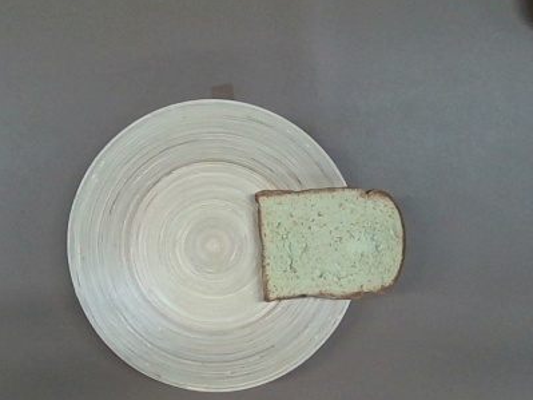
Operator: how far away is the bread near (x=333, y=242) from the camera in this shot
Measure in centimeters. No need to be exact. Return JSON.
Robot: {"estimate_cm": 51}
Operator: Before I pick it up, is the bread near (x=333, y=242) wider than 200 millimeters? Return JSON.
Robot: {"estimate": false}
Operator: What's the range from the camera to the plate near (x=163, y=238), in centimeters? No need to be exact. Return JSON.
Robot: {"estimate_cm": 56}
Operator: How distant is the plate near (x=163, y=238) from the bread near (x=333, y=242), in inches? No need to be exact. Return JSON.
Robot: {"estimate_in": 7}
